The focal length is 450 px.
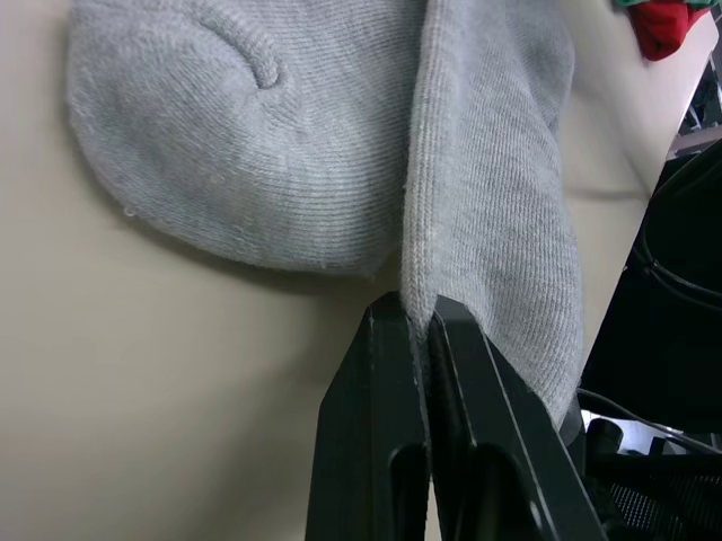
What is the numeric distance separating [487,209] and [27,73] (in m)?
0.10

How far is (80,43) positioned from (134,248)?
0.04 m

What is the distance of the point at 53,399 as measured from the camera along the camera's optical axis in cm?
7.5

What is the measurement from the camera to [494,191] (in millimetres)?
118

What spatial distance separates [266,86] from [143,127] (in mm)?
24

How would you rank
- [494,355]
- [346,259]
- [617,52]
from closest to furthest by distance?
[494,355]
[346,259]
[617,52]

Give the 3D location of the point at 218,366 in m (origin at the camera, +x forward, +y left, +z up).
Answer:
(0.089, 0.029, -0.020)

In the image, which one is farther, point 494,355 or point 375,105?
point 375,105

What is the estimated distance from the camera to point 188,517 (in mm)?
83

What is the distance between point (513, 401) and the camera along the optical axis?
64 millimetres

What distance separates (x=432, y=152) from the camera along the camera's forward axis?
8.8 cm

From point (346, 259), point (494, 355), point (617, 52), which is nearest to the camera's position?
point (494, 355)

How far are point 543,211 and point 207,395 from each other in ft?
0.31

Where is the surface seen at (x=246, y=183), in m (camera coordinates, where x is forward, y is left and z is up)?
(0.079, 0.020, 0.015)

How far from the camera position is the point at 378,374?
2.58 inches

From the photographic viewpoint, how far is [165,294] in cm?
8.4

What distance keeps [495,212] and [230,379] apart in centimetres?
7.7

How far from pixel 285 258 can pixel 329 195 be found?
1.6 cm

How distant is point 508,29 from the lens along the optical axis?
140 millimetres

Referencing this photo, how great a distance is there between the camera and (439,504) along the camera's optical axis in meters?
0.07

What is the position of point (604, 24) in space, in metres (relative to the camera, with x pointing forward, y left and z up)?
(0.271, -0.151, 0.152)
